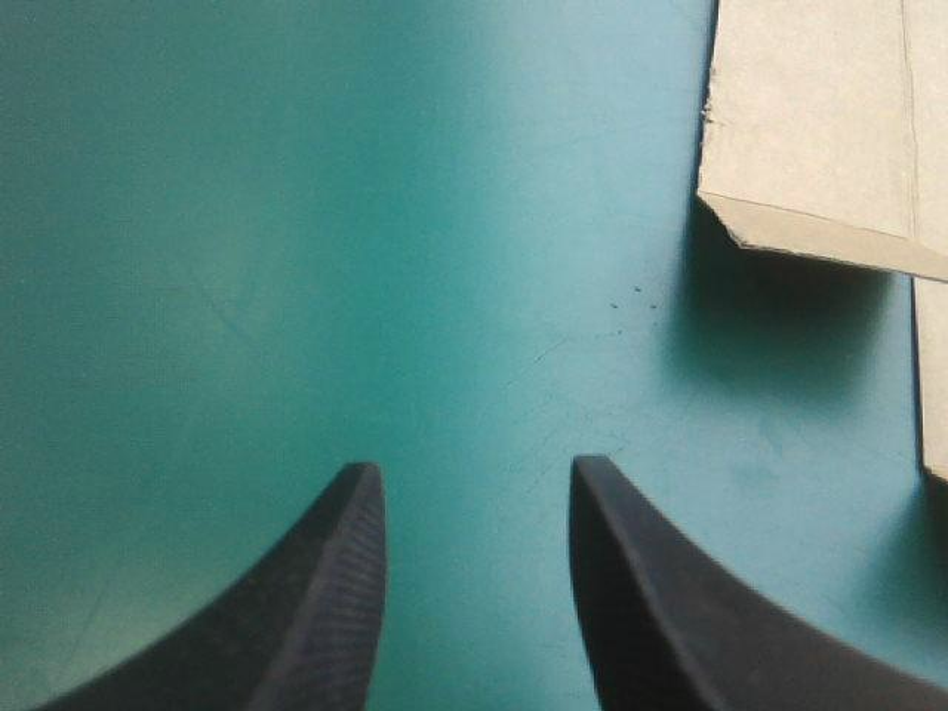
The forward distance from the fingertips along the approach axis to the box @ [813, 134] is 24.7 cm.
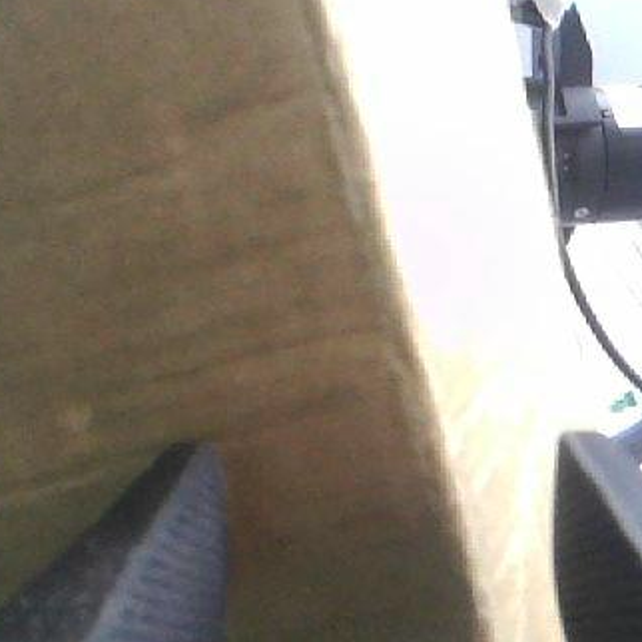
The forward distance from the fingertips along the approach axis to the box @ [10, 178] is 0.8 cm.
